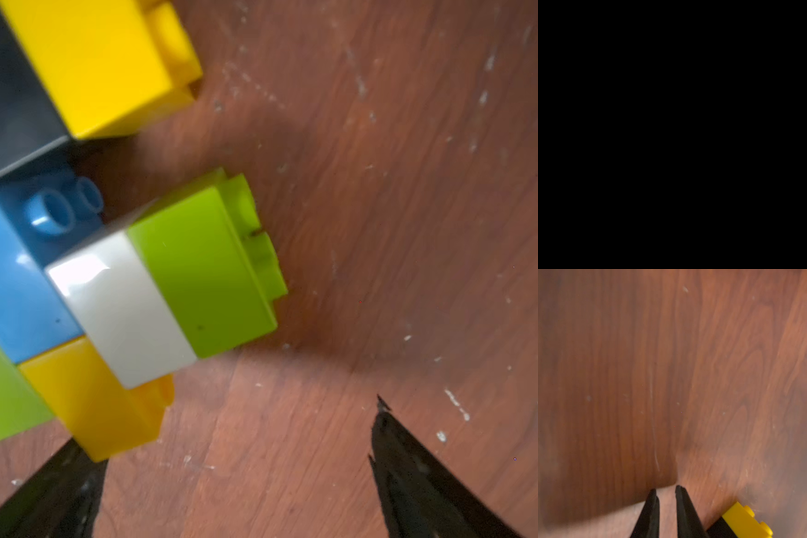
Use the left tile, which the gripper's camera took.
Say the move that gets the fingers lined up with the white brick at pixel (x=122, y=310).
2.6 centimetres to the left, 5.0 centimetres up.

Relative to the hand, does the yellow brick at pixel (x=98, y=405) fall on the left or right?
Left.

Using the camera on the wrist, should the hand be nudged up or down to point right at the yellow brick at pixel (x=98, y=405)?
Up.

